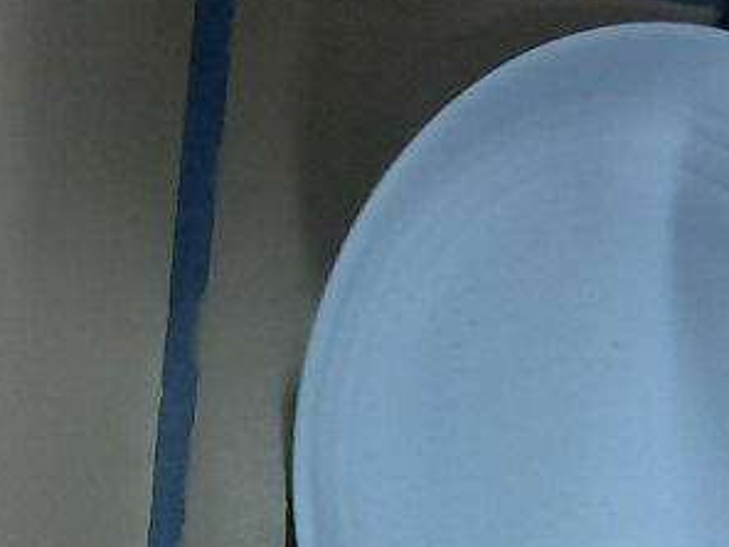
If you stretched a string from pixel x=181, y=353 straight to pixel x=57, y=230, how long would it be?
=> 4.5 cm
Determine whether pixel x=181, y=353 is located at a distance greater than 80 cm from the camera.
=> no
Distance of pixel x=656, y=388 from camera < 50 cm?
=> yes
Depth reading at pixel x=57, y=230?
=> 30.2 cm
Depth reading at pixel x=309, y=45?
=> 29.6 cm
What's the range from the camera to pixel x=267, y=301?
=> 30.8 cm
